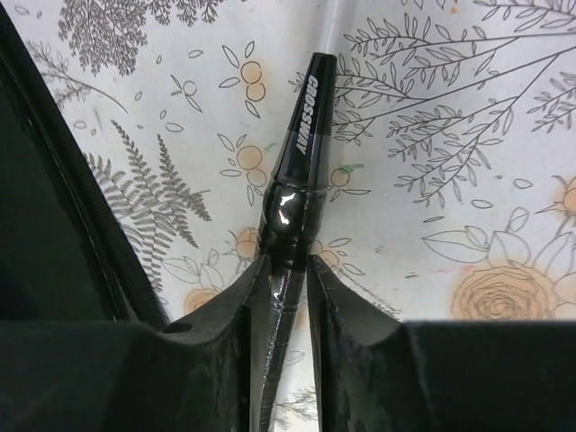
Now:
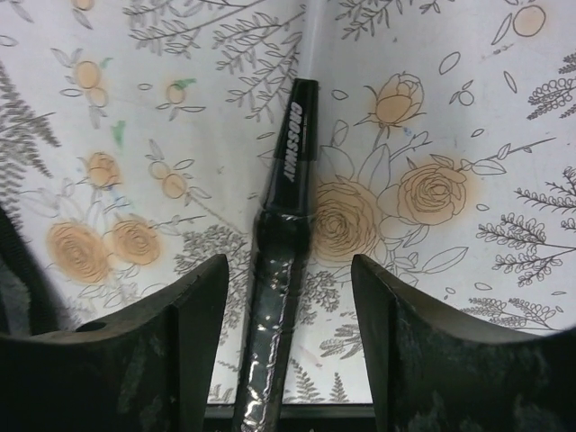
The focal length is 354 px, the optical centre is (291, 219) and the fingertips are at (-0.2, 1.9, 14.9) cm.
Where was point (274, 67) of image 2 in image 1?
[452, 155]
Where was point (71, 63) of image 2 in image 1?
[234, 147]
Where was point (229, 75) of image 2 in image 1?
[400, 162]
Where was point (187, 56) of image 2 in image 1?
[357, 143]
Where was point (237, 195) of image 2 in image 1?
[393, 274]
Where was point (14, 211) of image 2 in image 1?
[156, 276]
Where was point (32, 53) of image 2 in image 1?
[197, 138]
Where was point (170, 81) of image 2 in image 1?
[336, 166]
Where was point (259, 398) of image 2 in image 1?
out of view
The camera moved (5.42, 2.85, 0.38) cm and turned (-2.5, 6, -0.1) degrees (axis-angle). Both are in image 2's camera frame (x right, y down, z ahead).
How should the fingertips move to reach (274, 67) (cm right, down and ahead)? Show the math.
Same point in image 1: (452, 155)
Lens distortion: small
With the camera's turn undone = (452, 155) rotated by (2.5, -6, 0.1) degrees = (410, 142)
Disparity in x = 410 − 274 = 136 px
Pixels from centre = 410 − 291 = 119 px
Depth = (focal length × move right − pixels from centre × move ahead) ÷ disparity = (354 × 5.42 − 119 × 0.38) ÷ 136 = (1918.68 − 45.22) ÷ 136 = 1873.46 ÷ 136 = 13.8 cm
Right of the camera = (x − centre x) × depth ÷ focal length = (274 − 291) × 13.8 ÷ 354 = -0.7 cm
Down from the camera = (y − centre y) × depth ÷ focal length = (67 − 219) × 13.8 ÷ 354 = -5.9 cm
Offset = (right, down, depth) − fingertips = (-0.7, -5.9, 13.8) − (-0.2, 1.9, 14.9) = (-0.5, -7.8, -1.1) cm
Between the fingers? no
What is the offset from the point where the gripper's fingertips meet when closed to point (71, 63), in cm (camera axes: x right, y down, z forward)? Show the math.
Same point in image 1: (234, 147)
Lens distortion: small
With the camera's turn undone = (234, 147) rotated by (2.5, -6, 0.1) degrees = (195, 129)
Disparity in x = 195 − 71 = 124 px
Pixels from centre = 195 − 291 = -96 px
Depth = (focal length × move right − pixels from centre × move ahead) ÷ disparity = (354 × 5.42 − (-96) × 0.38) ÷ 124 = (1918.68 − (-36.48)) ÷ 124 = 1955.16 ÷ 124 = 15.8 cm
Right of the camera ≈ -10.0 cm
Down from the camera ≈ -7.1 cm
Offset = (right, down, depth) − fingertips = (-10.0, -7.1, 15.8) − (-0.2, 1.9, 14.9) = (-9.8, -9.0, 0.9) cm
Between the fingers? no
